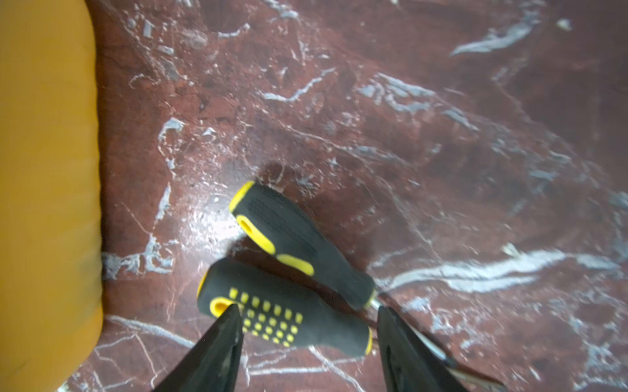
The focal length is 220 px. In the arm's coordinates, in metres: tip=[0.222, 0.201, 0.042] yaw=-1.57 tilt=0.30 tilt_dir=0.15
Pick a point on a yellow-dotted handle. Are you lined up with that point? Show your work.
Yellow-dotted handle: pixel (283, 319)
Where the gripper would land: (311, 287)
Error right in the picture ≈ -0.014 m
Error up in the picture ≈ -0.009 m
Picture right, in the arm's axes = (cos(yaw), sin(yaw)) = (cos(-1.57), sin(-1.57)) = (0.001, -1.000)
Picture up, in the arm's axes = (-sin(yaw), cos(yaw)) = (1.000, 0.001)
Move = error right × picture right + error up × picture up = -0.014 × (0.001, -1.000) + (-0.009) × (1.000, 0.001) = (-0.009, 0.014) m
Target = tip + move = (0.222, 0.201) + (-0.009, 0.014) = (0.213, 0.215) m
Distance to move = √((-0.009)² + 0.014²) = 0.017 m
Lined up (within 0.02 m)? 0.017 < 0.02, so yes
